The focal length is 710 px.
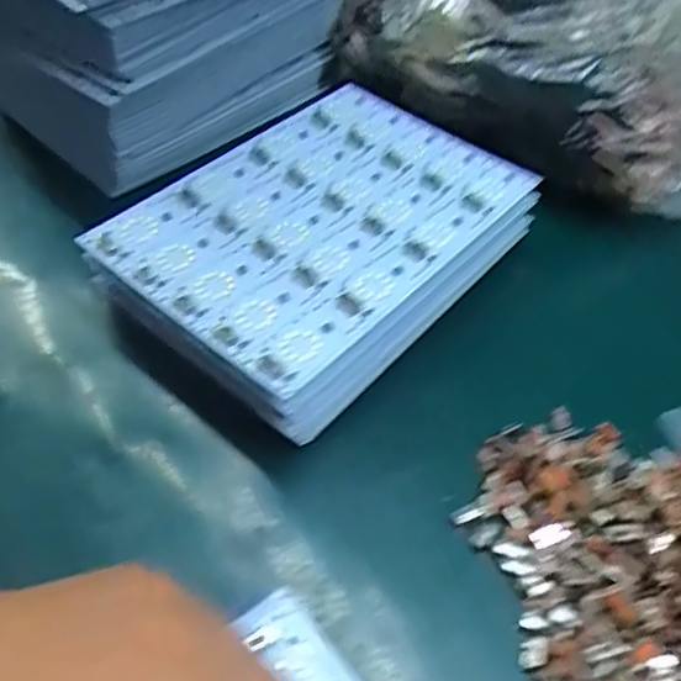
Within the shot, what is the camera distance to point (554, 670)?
1.029 ft

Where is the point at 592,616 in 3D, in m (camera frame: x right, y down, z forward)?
(0.115, 0.126, 0.323)

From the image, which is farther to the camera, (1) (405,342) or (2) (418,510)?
(1) (405,342)

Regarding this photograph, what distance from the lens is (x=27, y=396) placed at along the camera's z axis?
37.9 cm

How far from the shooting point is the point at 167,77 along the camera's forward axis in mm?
463

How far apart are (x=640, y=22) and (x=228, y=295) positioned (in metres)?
0.350

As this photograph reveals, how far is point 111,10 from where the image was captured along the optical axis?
1.320 feet

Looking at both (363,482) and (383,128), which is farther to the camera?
(383,128)

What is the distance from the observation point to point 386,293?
0.390m

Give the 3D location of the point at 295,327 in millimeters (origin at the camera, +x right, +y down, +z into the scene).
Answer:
(-24, -7, 371)

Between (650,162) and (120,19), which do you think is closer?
(120,19)

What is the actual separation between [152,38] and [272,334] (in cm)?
21.4

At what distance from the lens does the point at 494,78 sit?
19.64 inches

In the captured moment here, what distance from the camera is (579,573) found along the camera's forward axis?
33.4cm

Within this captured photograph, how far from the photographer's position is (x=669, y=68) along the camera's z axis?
0.487 metres

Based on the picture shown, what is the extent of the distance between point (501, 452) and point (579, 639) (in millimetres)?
100

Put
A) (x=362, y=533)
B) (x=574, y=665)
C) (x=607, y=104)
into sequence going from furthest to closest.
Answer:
(x=607, y=104)
(x=362, y=533)
(x=574, y=665)

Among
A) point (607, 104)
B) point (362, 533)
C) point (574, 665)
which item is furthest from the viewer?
point (607, 104)

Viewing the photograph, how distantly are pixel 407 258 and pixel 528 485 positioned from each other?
143mm

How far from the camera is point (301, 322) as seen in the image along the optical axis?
0.374m

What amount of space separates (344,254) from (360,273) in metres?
0.018

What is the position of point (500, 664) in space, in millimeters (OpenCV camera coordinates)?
(72, 147, 320)

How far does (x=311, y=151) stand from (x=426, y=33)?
13.9cm
